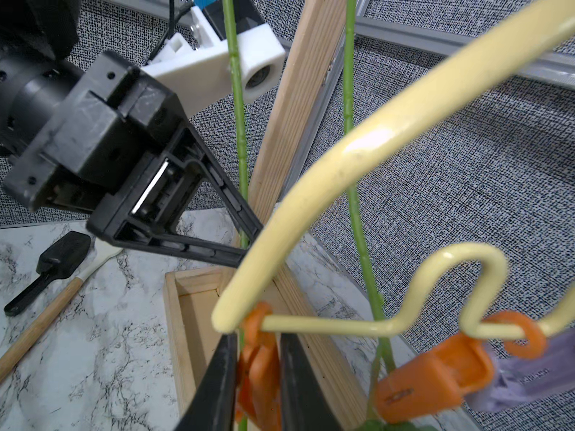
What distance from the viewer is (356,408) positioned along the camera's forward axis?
357mm

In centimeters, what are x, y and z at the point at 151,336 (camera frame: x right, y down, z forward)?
(-21.2, 17.6, 35.5)

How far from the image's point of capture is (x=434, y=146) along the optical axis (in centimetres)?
51.5

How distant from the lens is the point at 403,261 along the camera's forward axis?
57.4 centimetres

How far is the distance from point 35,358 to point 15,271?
6.22 inches

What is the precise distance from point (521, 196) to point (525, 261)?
0.093 metres

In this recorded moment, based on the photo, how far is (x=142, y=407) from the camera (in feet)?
0.956

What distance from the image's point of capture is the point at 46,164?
77mm

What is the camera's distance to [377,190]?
611mm

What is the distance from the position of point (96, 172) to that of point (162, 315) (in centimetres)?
37.1

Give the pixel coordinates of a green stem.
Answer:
(237,111)

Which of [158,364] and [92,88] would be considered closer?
[92,88]

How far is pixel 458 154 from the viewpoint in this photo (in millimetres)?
488

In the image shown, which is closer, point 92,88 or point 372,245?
point 92,88

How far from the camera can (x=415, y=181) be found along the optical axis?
0.546 metres

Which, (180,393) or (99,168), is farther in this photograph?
(180,393)

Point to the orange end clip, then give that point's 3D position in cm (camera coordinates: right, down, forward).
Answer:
(258, 373), at (-1.0, 5.0, 8.2)

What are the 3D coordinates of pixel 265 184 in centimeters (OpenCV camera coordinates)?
(-3.3, -4.0, 33.3)

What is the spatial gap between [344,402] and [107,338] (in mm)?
355
